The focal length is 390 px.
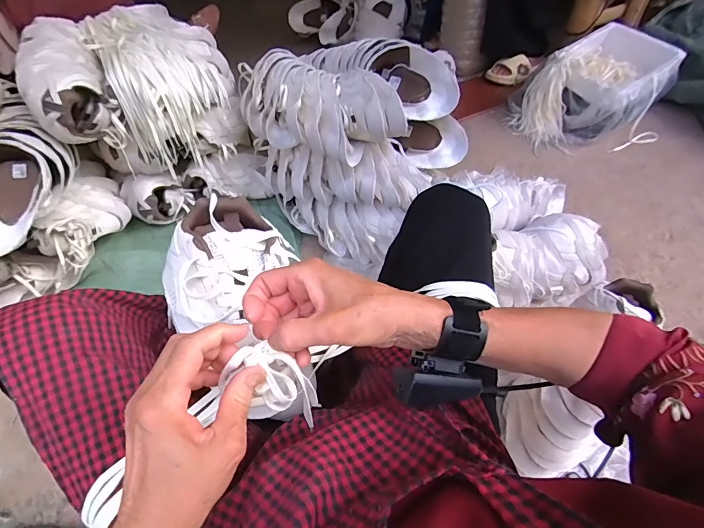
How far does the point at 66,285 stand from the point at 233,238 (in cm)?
73.5

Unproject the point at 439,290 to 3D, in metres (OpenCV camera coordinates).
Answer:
(0.102, 0.032, 0.462)

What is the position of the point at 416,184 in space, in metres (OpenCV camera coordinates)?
(0.137, -0.171, 0.861)

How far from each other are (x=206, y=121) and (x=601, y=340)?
0.84m

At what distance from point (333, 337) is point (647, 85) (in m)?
1.33

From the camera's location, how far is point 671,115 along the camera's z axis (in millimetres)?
1321

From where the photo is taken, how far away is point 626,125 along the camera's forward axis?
121.3cm

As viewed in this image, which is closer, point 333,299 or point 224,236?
point 333,299

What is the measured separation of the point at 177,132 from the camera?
0.83m

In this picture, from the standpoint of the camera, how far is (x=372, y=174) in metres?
0.83

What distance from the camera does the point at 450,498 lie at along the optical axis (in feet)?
0.73

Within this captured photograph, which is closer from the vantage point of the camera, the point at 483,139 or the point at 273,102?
the point at 273,102

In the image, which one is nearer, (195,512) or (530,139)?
(195,512)

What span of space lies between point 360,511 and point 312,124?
0.69 metres

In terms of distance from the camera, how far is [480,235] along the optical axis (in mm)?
513

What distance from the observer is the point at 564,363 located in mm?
304

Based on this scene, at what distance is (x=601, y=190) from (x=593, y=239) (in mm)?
416

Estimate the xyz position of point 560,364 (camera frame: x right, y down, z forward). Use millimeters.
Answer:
(161, 79, 306)

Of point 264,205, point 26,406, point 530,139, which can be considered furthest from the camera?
point 530,139

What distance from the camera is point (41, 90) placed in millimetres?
699

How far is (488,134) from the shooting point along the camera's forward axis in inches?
49.05

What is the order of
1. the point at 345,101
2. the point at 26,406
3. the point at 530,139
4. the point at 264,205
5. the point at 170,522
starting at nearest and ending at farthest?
the point at 170,522 < the point at 26,406 < the point at 345,101 < the point at 264,205 < the point at 530,139

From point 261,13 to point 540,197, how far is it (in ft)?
6.40
